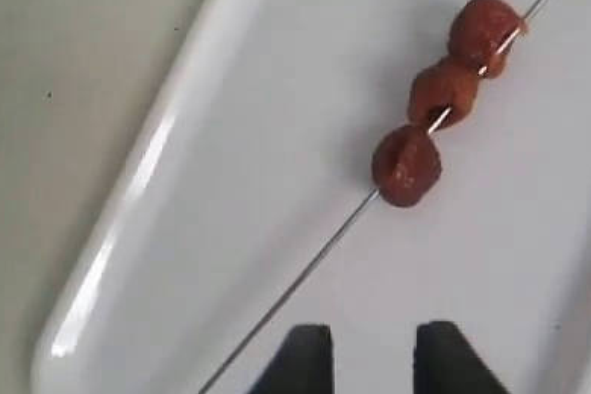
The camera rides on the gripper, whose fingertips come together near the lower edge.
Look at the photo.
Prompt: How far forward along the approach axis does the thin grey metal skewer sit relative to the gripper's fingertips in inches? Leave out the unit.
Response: 6.2

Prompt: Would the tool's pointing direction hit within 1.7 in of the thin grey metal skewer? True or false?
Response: false

